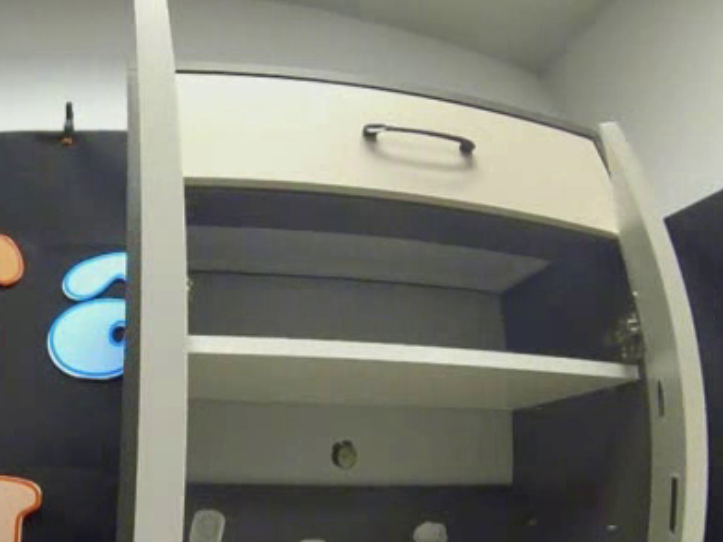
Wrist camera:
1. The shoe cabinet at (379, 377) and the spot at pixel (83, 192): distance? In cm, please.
~62.5 centimeters
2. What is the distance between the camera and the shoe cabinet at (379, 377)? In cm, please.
~61.5 centimeters
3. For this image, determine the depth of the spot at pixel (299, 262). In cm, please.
~75.7 centimeters
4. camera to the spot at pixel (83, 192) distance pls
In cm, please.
~91.7 centimeters
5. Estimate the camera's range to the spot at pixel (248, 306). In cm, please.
~76.2 centimeters
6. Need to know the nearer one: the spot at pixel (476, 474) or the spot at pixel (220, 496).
the spot at pixel (220, 496)
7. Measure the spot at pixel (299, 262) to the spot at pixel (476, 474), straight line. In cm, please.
~41.4 centimeters
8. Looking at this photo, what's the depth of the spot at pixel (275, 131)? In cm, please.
~57.6 centimeters
